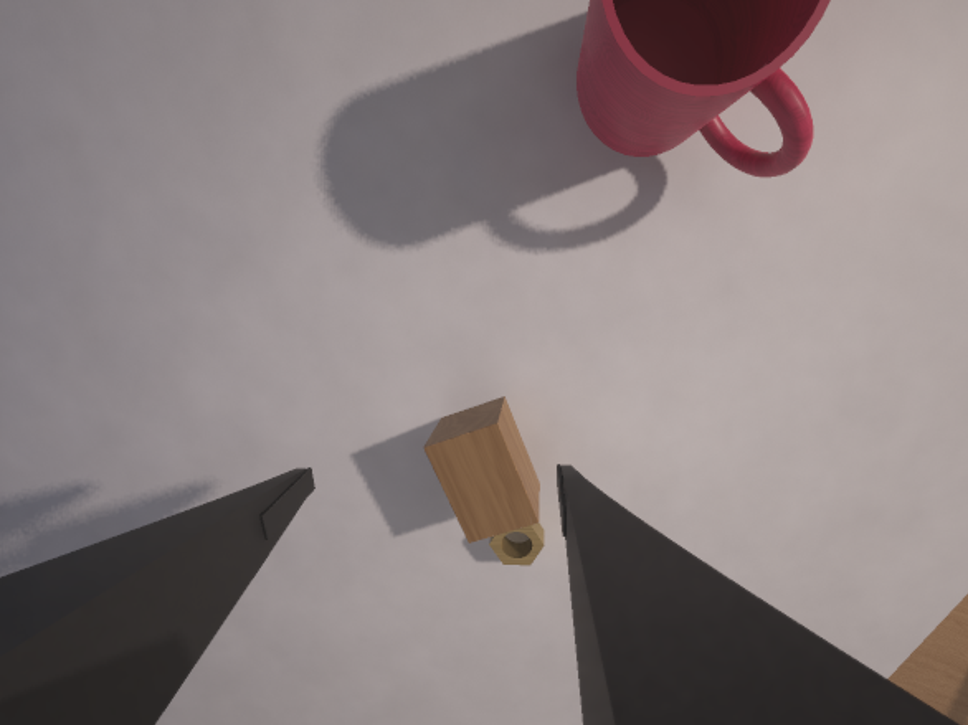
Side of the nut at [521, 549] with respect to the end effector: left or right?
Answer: Right
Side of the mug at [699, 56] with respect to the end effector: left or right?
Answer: Right
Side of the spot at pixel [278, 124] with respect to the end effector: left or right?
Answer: Left
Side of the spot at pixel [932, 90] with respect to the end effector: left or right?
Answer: Right
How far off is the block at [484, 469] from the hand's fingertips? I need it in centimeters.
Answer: 12.9 cm
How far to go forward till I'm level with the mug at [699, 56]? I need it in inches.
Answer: 6.0 in
